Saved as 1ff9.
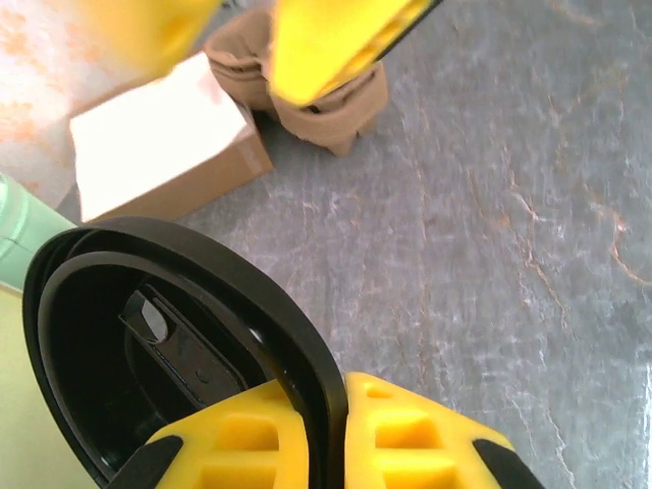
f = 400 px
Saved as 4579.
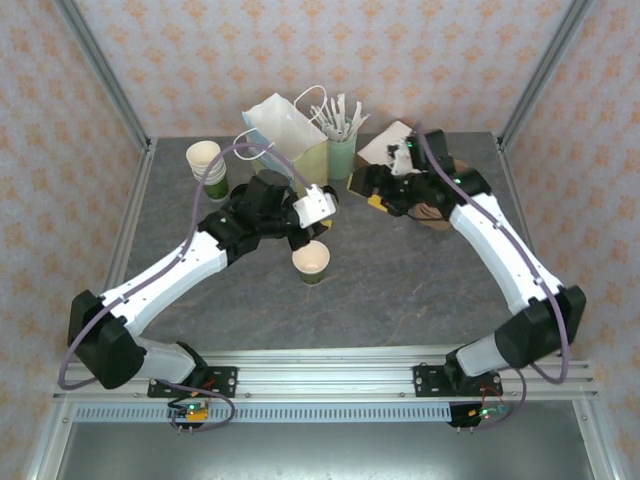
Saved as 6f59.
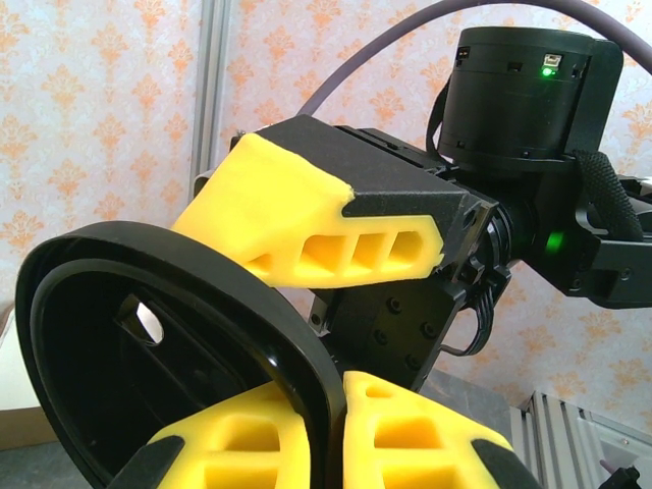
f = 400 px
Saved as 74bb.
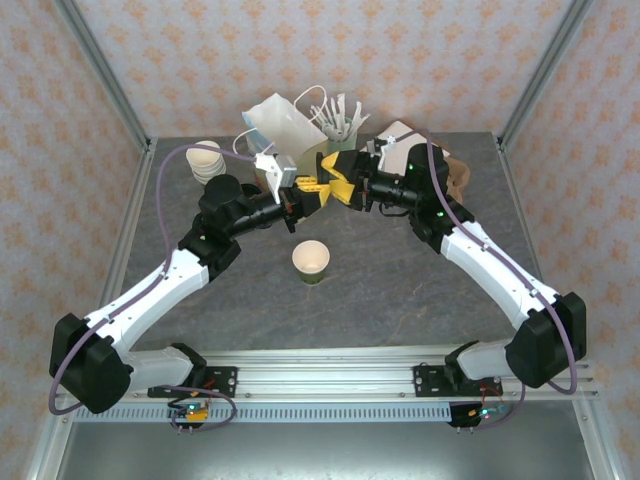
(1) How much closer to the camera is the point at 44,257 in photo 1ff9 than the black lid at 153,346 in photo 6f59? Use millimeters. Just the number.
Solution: 23
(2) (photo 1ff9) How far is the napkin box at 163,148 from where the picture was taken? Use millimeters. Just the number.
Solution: 451
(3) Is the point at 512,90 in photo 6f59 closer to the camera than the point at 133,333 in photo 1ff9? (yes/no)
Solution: No.
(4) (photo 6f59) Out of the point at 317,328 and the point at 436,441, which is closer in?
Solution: point at 436,441
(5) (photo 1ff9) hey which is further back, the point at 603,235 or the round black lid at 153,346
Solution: point at 603,235
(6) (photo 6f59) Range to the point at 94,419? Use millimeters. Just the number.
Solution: 112
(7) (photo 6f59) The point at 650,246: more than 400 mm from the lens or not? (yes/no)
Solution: No.
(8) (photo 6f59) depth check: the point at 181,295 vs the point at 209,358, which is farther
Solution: point at 209,358
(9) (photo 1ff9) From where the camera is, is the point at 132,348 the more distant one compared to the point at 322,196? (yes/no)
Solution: No.
